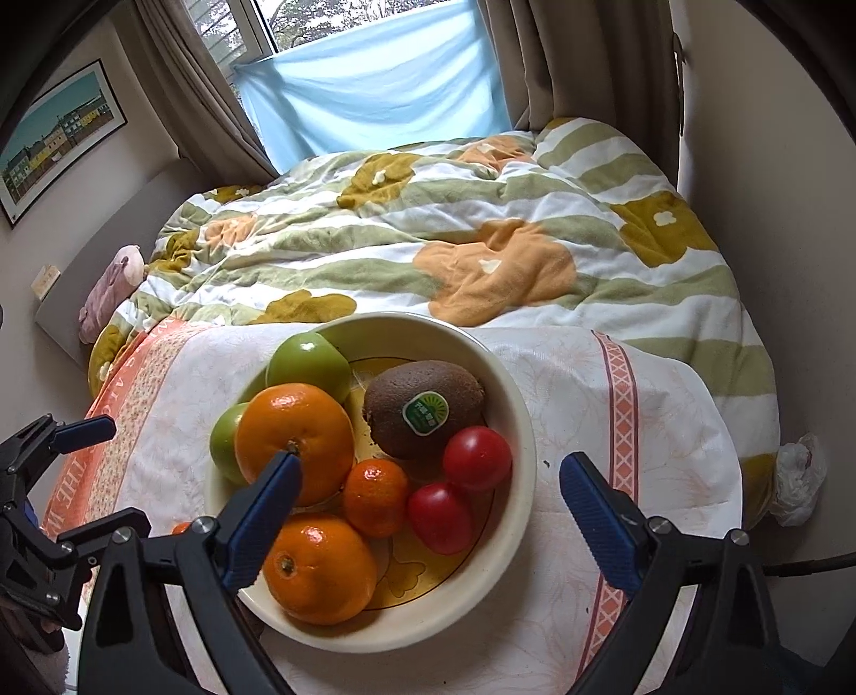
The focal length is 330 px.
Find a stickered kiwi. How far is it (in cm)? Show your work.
Position in the image: (423, 409)
Edges: (365, 420), (483, 395)
Span in the image = √((483 - 365)² + (420 - 395)²) = 121 px
Real span ≈ 6.0 cm
Distance from the camera = focal length × real span / span in the image = 330 × 6.0 / 121 = 16.4 cm
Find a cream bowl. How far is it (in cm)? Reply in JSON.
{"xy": [522, 423], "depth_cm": 14.7}
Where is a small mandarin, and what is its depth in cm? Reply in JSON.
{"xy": [376, 497], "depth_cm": 13.5}
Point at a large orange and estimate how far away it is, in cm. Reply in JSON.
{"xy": [295, 441], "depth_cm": 13.0}
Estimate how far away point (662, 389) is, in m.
0.16
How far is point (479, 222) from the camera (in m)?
0.59
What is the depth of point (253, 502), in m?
0.08
